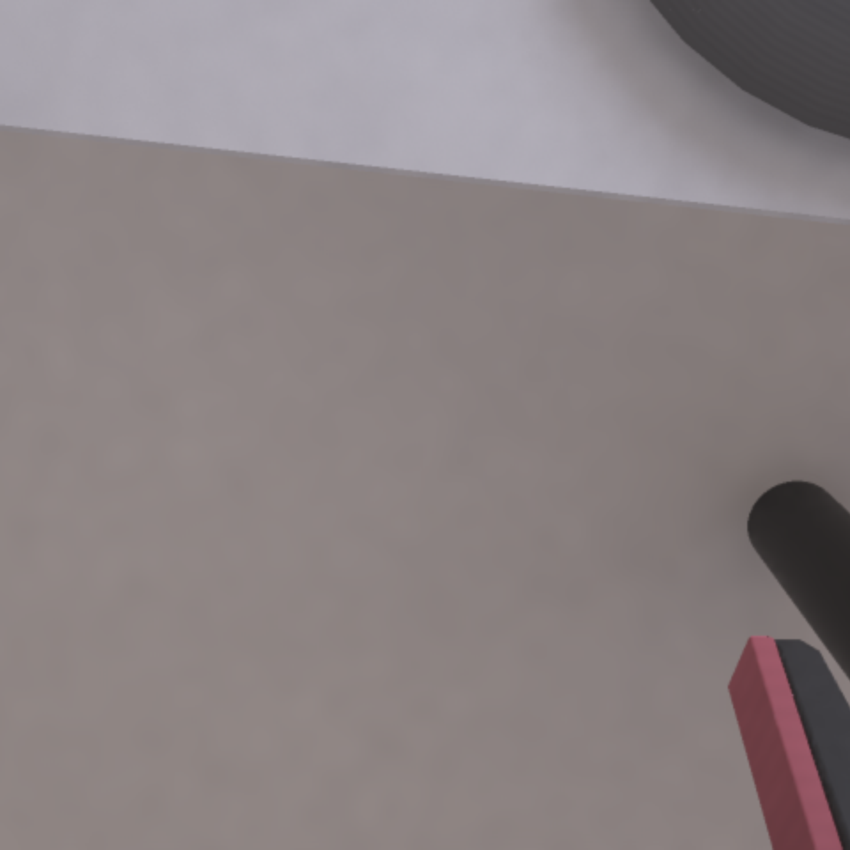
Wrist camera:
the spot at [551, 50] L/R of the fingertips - Right.
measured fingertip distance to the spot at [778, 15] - 11.6 in.
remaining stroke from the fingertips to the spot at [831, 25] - 10.4 in.
